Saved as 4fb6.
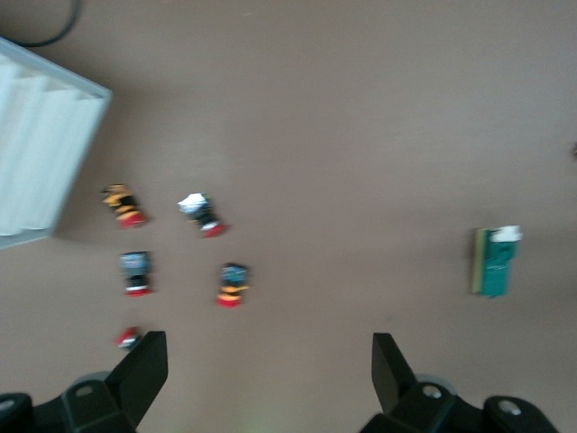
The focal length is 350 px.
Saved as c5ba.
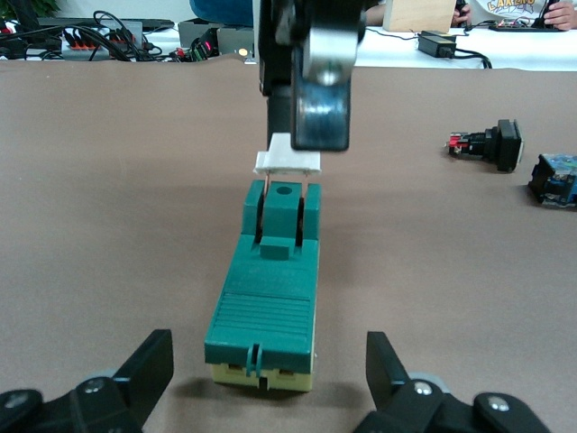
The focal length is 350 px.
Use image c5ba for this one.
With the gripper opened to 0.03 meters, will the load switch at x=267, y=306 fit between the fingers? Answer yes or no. no
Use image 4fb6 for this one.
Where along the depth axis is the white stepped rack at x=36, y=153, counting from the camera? about 0.514 meters
